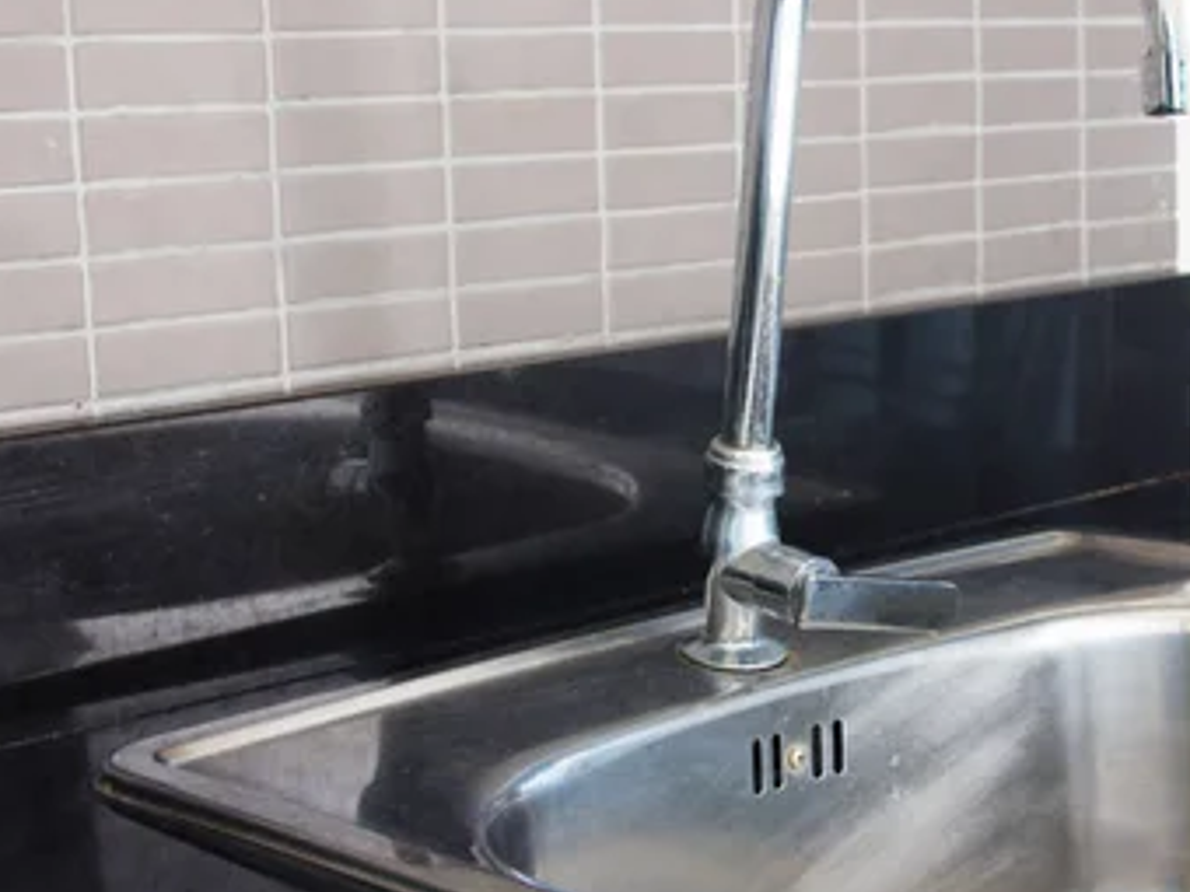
Tell me the distance between the camera and the faucet lever at [806, 603]. Use a full sentence. Relative to the camera, the faucet lever at [806, 603] sits at a depth of 1.23 m.
Point [873, 480] to the faucet lever at [806, 603], how far? Use a full sentence. The distance separating point [873, 480] and the faucet lever at [806, 603] is roughly 0.24 m.
Is point [82, 68] at less than 2 m from the camera? yes
What's the depth to the curved faucet spout at [782, 64]? Use a full sentence. Along the camera's viewing axis, the curved faucet spout at [782, 64] is 1.25 m out.
Depth of point [873, 480] from the viewer? Use a full sentence. Measured from the camera, point [873, 480] is 1.47 m away.
how about point [925, 802], is it farther than 0.6 m from the camera yes
Camera-to-point [218, 536] range? Use a full sentence. Point [218, 536] is at a depth of 1.25 m.
Q: distance between the curved faucet spout at [782, 64] and point [218, 536]? Use a full sentence. The real-world distance between the curved faucet spout at [782, 64] and point [218, 536] is approximately 0.26 m.
